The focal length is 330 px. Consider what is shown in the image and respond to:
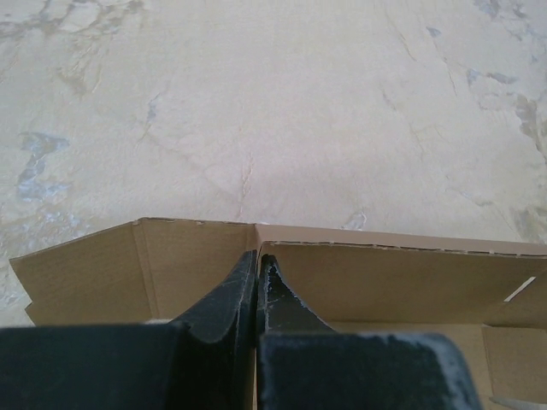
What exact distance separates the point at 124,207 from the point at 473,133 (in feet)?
1.087

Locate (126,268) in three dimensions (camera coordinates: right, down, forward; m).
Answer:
(-0.076, 0.030, 0.165)

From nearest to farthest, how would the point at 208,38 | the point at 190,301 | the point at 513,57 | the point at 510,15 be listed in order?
1. the point at 190,301
2. the point at 208,38
3. the point at 513,57
4. the point at 510,15

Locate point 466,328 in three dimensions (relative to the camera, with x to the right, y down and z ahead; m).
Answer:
(0.138, 0.089, 0.244)

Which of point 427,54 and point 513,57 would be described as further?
point 513,57

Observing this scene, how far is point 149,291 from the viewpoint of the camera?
180mm

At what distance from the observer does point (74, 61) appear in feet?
0.917

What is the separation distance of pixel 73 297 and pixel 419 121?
317 mm

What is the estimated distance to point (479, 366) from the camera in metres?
0.235

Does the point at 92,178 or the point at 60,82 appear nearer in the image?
the point at 92,178

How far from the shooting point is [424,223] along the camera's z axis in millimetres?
280

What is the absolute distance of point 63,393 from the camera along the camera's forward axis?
0.095 ft

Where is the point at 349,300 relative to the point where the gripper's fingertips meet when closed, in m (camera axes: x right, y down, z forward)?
(0.050, 0.031, 0.052)

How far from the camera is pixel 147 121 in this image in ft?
0.883

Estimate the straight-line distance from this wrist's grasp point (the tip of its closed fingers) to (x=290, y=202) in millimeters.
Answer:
121

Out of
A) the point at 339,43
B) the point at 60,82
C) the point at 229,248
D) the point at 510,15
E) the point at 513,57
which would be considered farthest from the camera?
the point at 510,15

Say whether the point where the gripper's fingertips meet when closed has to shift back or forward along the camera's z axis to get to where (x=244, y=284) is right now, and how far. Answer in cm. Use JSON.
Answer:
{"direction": "back", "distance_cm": 4.3}

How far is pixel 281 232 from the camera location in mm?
148

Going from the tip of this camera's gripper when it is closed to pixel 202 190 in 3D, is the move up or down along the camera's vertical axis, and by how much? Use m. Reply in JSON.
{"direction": "up", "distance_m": 0.038}

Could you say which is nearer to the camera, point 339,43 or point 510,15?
point 339,43

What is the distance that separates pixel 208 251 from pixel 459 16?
0.441 metres

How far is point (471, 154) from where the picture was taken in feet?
1.056

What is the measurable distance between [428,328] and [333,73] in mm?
244

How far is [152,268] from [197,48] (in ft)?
0.749

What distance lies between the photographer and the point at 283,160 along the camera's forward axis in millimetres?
279

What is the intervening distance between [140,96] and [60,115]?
0.062 metres

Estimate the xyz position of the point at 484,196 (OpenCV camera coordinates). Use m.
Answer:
(0.189, -0.011, 0.304)
